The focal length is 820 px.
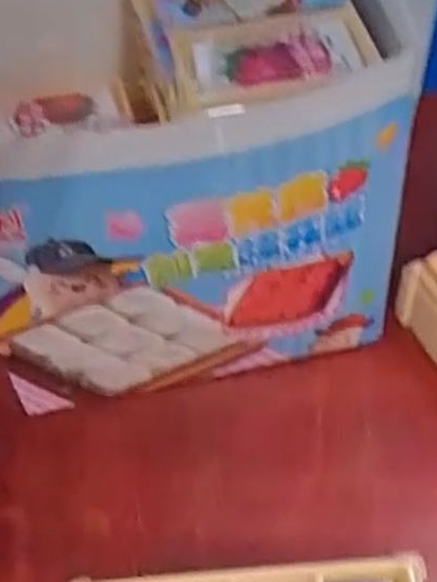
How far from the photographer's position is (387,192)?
12.32 inches

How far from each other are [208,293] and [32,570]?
0.434 feet

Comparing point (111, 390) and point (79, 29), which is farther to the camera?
point (79, 29)

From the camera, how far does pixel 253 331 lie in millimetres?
349

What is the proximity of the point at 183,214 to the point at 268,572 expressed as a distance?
138 mm

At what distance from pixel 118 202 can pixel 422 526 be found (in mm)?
175

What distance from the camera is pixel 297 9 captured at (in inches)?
12.24

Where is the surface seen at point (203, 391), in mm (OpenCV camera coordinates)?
(-7, 46, 373)

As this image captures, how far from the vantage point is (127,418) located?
0.367 m

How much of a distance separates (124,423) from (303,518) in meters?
0.091

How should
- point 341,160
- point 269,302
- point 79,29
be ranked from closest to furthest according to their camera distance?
point 341,160 < point 269,302 < point 79,29

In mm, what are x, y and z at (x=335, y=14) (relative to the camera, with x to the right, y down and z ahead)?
(42, -99, 311)

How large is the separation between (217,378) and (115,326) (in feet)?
0.226

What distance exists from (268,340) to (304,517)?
7.9 cm

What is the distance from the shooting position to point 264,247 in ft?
1.009

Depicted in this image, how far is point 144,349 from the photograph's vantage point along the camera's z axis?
0.342m

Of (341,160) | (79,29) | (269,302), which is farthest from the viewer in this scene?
(79,29)

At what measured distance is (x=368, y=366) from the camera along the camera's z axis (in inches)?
14.82

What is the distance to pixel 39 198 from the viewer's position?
10.67 inches

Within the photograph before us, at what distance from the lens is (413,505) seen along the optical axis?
327 millimetres

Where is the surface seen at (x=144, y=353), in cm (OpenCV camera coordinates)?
(-3.1, 2.6, 34.3)

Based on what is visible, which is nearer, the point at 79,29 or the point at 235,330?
the point at 235,330

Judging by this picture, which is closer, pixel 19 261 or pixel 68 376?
pixel 19 261
